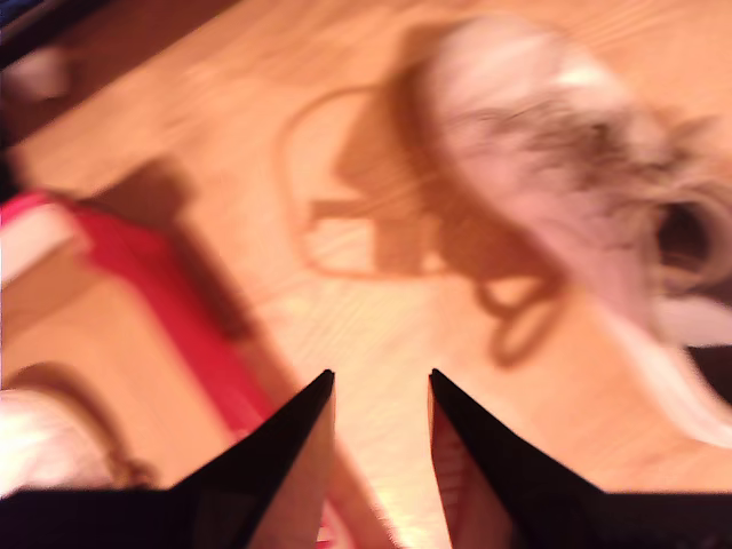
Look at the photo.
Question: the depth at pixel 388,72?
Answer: The depth is 34.0 centimetres.

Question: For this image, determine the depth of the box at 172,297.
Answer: Roughly 27.7 centimetres from the viewpoint.

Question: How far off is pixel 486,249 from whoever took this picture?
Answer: Somewhere near 31.7 centimetres.

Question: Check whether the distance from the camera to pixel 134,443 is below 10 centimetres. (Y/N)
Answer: N

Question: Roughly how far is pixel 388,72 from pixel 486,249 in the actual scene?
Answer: Just about 13.3 centimetres.

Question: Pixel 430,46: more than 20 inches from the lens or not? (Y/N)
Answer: N

